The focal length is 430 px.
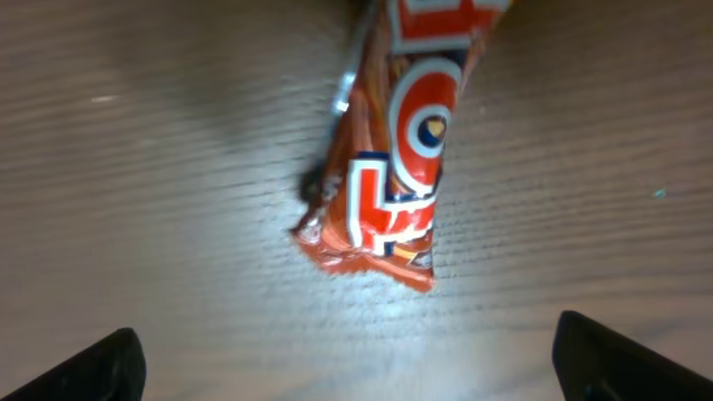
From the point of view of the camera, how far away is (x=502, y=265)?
158 millimetres

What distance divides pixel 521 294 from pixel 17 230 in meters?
0.19

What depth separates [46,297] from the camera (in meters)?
0.16

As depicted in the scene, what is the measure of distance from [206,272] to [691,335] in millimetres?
194

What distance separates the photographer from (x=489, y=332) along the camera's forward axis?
0.566ft

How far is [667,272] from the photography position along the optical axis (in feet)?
0.53

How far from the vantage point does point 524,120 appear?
0.13 meters

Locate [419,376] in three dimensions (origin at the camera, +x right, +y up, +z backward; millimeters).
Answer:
(27, -76, -183)

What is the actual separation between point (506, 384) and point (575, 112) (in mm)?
119

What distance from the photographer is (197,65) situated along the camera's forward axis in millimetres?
124

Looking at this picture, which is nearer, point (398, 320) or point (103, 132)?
point (103, 132)

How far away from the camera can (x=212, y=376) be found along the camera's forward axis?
0.18 meters

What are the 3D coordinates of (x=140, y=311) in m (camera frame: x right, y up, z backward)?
(-0.086, -0.044, -0.165)

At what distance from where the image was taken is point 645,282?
163 millimetres

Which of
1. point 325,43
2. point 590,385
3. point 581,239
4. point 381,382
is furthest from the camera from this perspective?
point 381,382

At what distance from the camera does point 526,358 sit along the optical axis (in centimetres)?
17.9

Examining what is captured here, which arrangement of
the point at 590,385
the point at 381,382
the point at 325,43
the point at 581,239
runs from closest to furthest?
the point at 590,385
the point at 325,43
the point at 581,239
the point at 381,382

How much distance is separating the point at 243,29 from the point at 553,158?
10.4cm

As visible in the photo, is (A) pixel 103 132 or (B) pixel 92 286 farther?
(B) pixel 92 286

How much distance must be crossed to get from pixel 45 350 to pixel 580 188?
0.22 meters

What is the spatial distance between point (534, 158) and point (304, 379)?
12.9cm

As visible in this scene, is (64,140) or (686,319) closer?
(64,140)

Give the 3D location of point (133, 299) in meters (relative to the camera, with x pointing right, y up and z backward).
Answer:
(-0.088, -0.039, -0.162)
